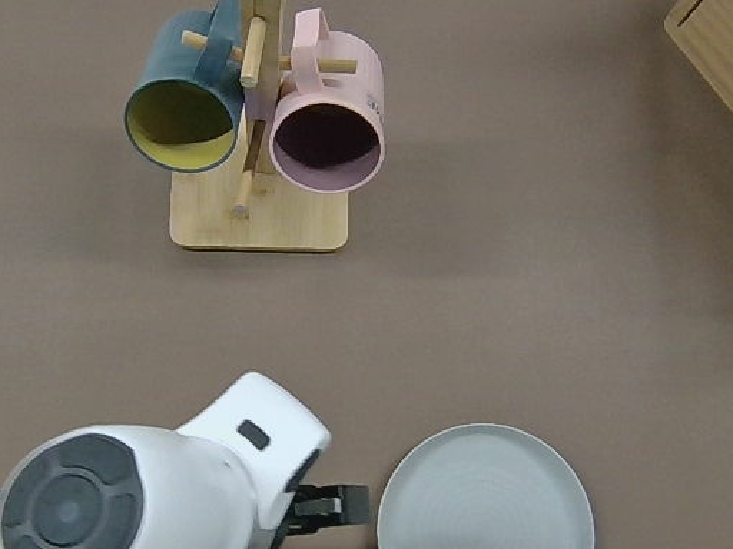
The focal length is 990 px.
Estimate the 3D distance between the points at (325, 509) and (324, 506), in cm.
0.2
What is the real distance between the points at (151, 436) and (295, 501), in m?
0.205
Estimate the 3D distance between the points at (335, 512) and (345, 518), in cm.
0.9
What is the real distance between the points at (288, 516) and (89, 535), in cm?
23.0
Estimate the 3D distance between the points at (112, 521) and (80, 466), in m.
0.029
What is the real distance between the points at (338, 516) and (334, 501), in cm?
1.0
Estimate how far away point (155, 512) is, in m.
0.436
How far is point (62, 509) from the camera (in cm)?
43.0
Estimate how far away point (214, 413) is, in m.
0.573
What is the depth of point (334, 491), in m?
0.646
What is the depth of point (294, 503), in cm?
64.5
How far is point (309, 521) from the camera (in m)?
0.684
